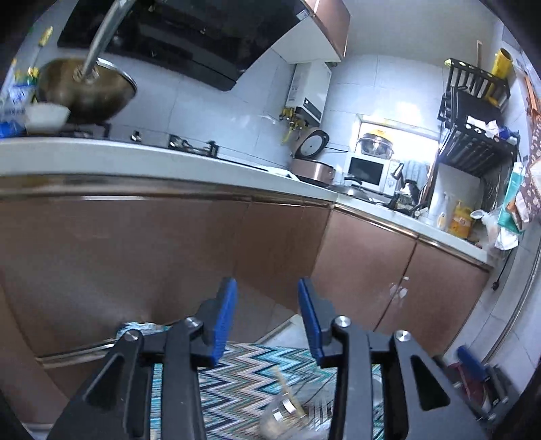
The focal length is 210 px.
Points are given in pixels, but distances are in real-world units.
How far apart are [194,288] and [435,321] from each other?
1039 mm

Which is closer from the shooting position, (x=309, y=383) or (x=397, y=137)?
(x=309, y=383)

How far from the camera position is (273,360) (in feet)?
1.14

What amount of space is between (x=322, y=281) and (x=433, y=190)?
39.33 inches

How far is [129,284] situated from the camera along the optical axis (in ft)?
1.02

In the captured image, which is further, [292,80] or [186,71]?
[292,80]

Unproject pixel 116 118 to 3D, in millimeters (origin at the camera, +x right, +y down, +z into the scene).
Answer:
(-589, -429, 566)

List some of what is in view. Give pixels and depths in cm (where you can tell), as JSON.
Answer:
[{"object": "mat", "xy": [243, 372], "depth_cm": 30.5}, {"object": "holder", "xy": [284, 413]}]

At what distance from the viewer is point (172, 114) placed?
2.436ft

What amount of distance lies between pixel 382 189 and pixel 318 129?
604 millimetres

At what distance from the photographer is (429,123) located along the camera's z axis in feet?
3.38

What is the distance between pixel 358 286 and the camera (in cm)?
91.4

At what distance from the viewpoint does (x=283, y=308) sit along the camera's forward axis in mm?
943

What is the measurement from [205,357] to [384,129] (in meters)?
1.76

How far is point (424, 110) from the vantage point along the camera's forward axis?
3.371ft

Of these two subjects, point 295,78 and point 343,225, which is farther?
point 295,78

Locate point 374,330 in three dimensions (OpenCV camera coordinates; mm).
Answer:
(538, 515, 859)

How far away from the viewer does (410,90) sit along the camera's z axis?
3.449 feet
